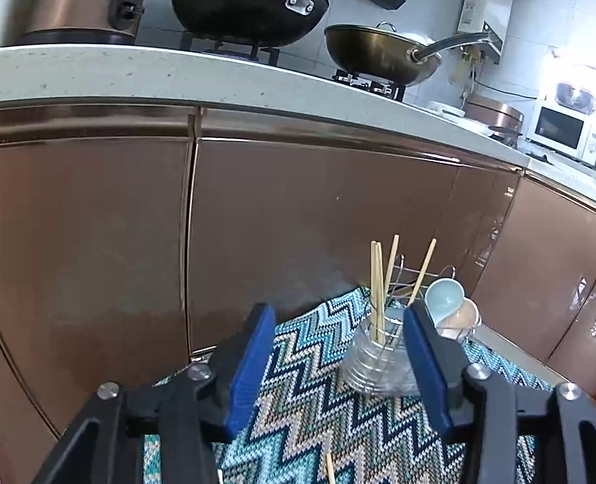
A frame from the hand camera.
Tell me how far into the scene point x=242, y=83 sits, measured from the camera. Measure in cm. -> 28.5cm.
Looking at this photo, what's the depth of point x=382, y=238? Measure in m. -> 0.573m.
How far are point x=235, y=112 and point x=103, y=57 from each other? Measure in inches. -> 5.8in.
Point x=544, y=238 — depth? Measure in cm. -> 93.7cm.
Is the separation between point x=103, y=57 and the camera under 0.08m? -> No.
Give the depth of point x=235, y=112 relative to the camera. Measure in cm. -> 30.2cm.
